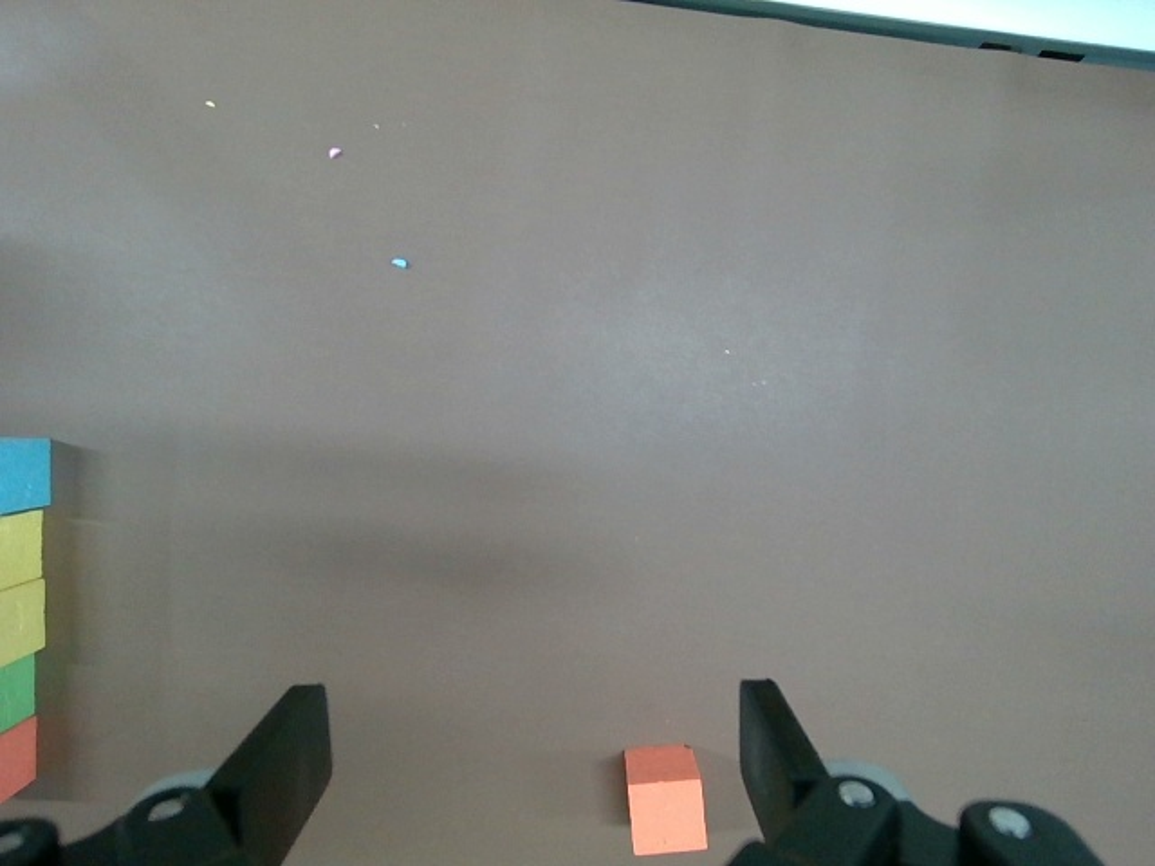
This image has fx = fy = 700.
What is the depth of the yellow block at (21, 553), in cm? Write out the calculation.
Physical size ≈ 6.0 cm
Edge pixels: (21, 513), (21, 583)
Apparent size = 583 - 513 = 70 px
Depth = focal length * physical size / apparent size = 700 * 6.0 / 70 = 60.0 cm
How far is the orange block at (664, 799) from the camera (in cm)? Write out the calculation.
Physical size ≈ 6.0 cm
Edge pixels: (628, 802), (702, 796)
Apparent size = sqrt((702 - 628)^2 + (802 - 796)^2) = 74 px
Depth = focal length * physical size / apparent size = 700 * 6.0 / 74 = 56.8 cm
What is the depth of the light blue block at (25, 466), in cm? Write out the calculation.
Physical size ≈ 5.9 cm
Edge pixels: (25, 439), (25, 509)
Apparent size = 509 - 439 = 70 px
Depth = focal length * physical size / apparent size = 700 * 5.9 / 70 = 59.0 cm
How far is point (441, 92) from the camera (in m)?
0.582
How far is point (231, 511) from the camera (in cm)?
60.5
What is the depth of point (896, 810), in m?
0.101
